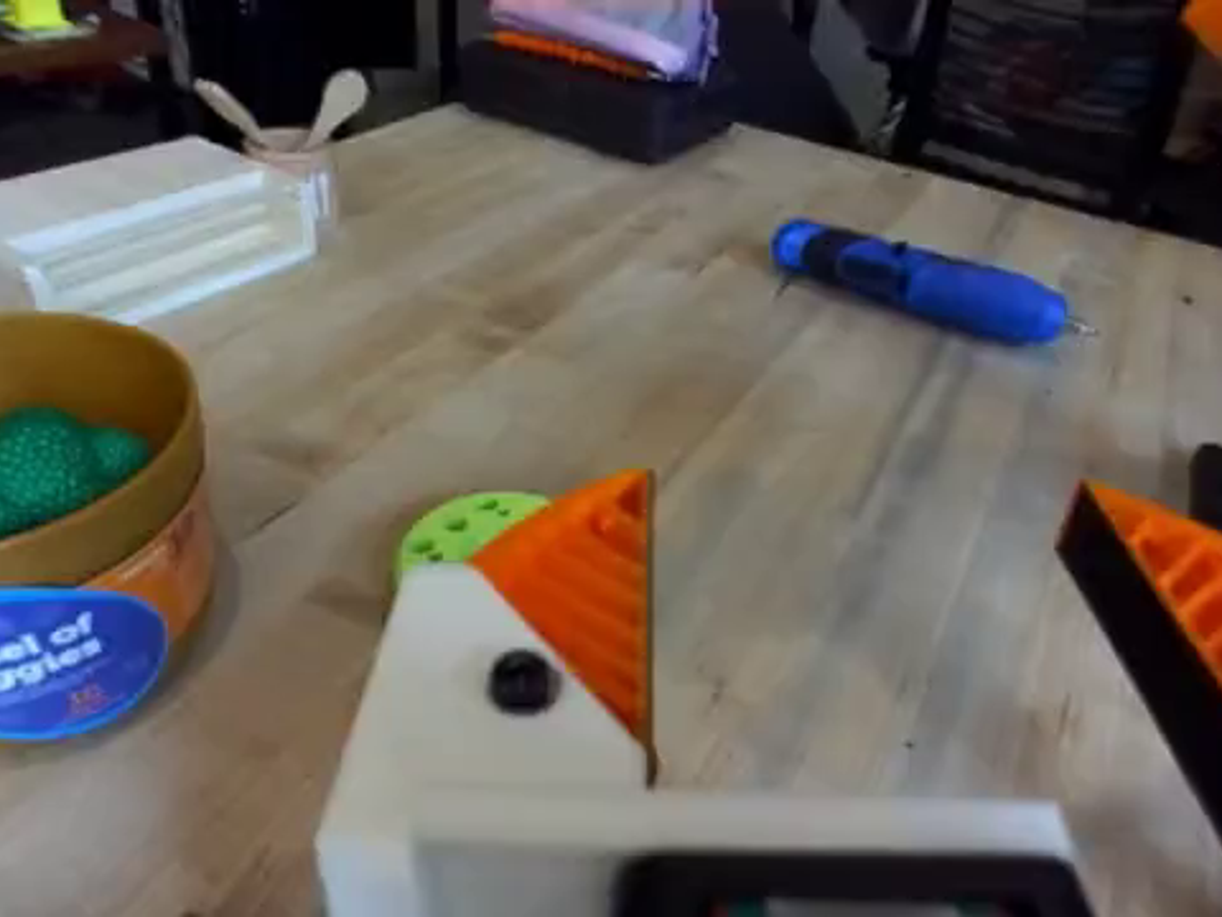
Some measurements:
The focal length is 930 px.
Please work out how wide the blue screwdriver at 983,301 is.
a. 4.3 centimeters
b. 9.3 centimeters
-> a.
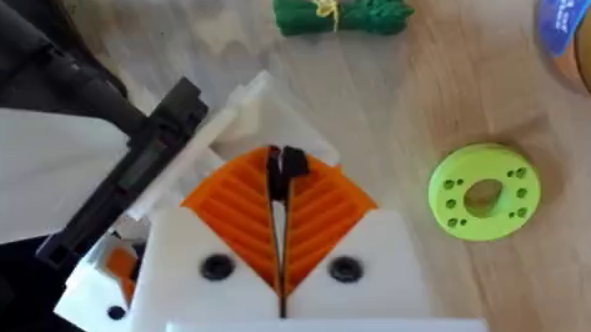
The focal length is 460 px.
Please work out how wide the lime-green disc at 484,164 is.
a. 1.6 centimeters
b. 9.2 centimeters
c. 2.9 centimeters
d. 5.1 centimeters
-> b.
